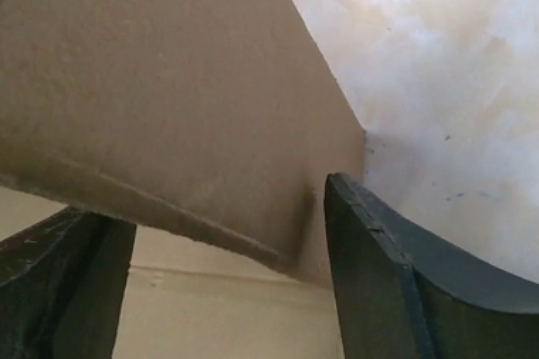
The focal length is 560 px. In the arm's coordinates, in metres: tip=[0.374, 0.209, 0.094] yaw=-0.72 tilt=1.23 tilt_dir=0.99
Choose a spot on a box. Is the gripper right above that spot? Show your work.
Box: at (131, 71)
Spot straight below the gripper: (225, 190)
Error right in the picture ≈ 0.018 m (measured in the arm's xy plane; from this camera angle, the point appears left of the landing spot)
Error up in the picture ≈ 0.001 m
Picture right, in the arm's axes = (cos(yaw), sin(yaw)) = (cos(-0.72), sin(-0.72)) = (0.752, -0.659)
Picture up, in the arm's axes = (-sin(yaw), cos(yaw)) = (0.659, 0.752)
Move = error right × picture right + error up × picture up = 0.018 × (0.752, -0.659) + 0.001 × (0.659, 0.752) = (0.014, -0.011) m
New position = tip + move = (0.374, 0.209) + (0.014, -0.011) = (0.388, 0.198) m
Length of the move = √(0.014² + (-0.011)²) = 0.018 m
Lined up (within 0.02 m)? 0.018 < 0.02, so yes
